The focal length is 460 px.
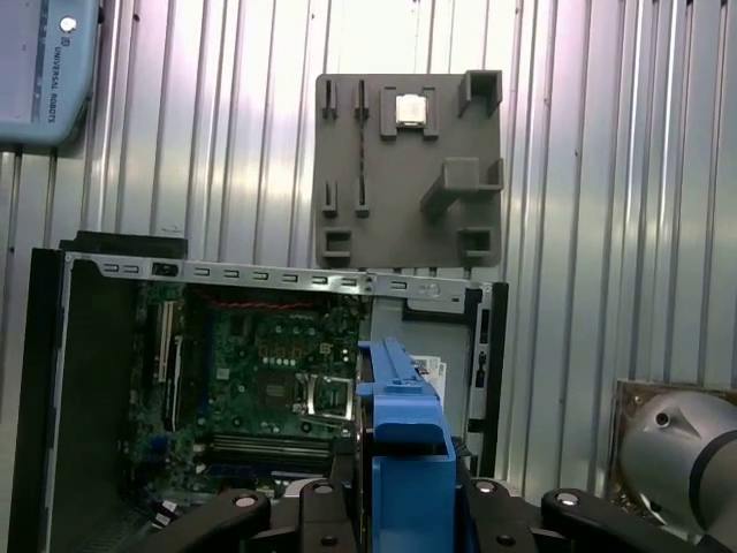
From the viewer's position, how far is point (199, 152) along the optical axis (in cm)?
51.6

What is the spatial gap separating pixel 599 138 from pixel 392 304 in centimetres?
35.1

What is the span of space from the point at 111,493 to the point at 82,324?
20.7cm

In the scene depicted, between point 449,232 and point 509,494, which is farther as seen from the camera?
point 449,232

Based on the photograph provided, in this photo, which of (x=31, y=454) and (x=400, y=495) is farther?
(x=31, y=454)

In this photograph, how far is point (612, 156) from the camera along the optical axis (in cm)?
52.3

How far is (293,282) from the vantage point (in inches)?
13.48

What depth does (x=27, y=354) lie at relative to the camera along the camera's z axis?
1.107 feet

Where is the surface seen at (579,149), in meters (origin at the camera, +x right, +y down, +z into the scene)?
(0.247, -0.155, 0.524)

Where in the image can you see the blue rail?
(402, 419)

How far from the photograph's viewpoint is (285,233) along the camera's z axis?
1.693 feet

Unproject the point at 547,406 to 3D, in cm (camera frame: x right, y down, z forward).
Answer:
(20.6, 14.0, 51.7)

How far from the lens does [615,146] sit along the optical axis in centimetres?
52.4

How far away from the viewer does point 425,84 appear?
0.509 meters

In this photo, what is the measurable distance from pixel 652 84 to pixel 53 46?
2.188ft

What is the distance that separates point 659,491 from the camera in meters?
0.460

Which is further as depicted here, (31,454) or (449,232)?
(449,232)

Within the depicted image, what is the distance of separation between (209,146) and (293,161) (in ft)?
0.319
